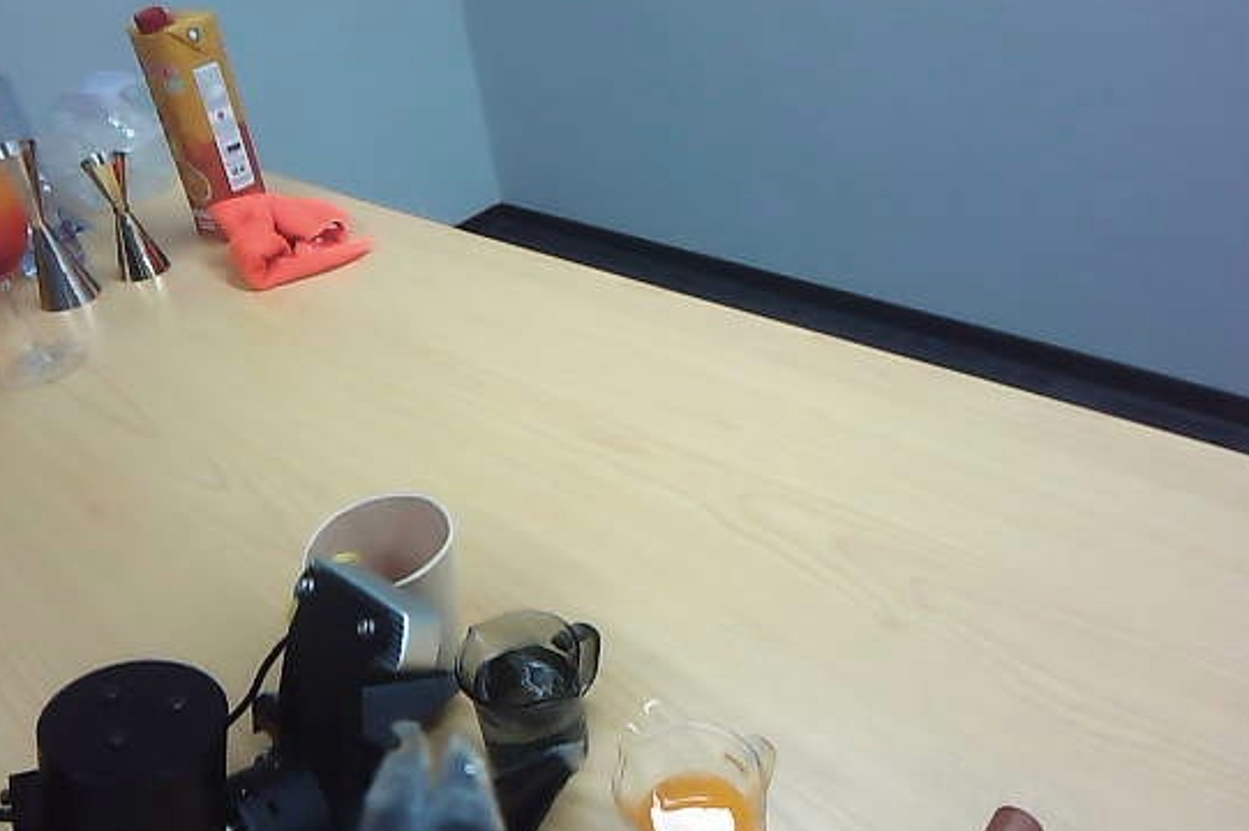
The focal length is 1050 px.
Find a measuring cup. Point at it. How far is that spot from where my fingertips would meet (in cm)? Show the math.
Where the fingertips would meet: pixel (437, 770), depth ≈ 9.6 cm
Measuring cup: pixel (693, 779), depth ≈ 44.2 cm
Ahead = object depth - fingertip depth = 44.2 - 9.6 = 34.6 cm
Right of the fingertips ≈ 7.5 cm
Down from the fingertips ≈ 13.8 cm
Straight-line distance = sqrt(ahead^2 + right^2 + down^2) = sqrt(34.6^2 + 7.5^2 + 13.8^2) = 38.0 cm
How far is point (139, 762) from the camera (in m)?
0.334
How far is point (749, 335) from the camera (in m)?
0.798
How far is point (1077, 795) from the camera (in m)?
0.447
